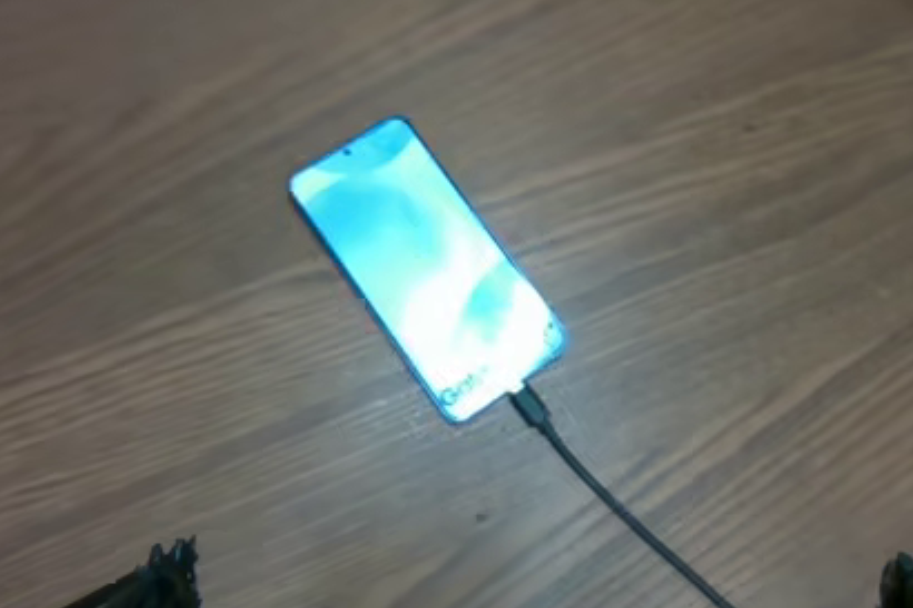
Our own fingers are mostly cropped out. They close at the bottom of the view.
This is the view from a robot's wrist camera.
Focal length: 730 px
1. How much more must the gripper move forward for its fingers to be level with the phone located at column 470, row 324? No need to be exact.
about 27 cm
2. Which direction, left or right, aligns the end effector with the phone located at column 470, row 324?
left
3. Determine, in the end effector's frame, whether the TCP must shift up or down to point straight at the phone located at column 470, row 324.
down
